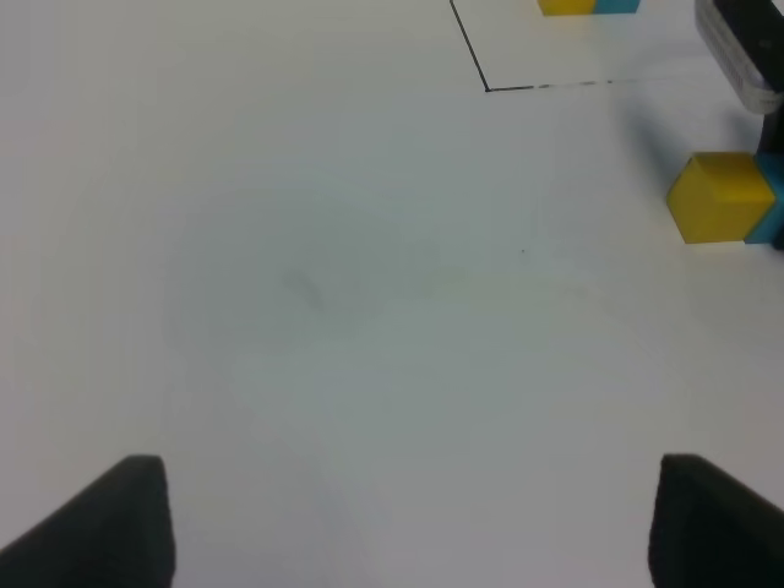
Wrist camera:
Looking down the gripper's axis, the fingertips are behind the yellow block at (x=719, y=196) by 31.9 cm.
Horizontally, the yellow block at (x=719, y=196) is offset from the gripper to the right.
